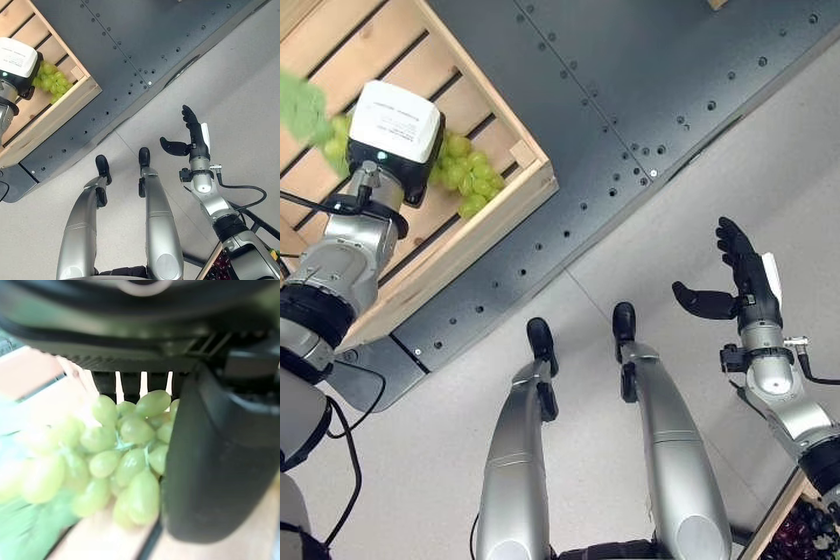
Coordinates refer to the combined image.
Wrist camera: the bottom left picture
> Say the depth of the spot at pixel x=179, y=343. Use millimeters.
About 54 millimeters.
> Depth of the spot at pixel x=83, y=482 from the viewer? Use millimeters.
117 millimeters.
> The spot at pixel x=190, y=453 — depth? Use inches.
The spot at pixel x=190, y=453 sits about 2.5 inches away.
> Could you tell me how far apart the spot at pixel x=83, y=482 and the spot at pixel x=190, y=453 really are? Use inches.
Around 3.3 inches, point to point.
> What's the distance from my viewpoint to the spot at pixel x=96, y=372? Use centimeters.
Its depth is about 11.3 centimeters.
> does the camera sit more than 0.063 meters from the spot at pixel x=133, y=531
yes
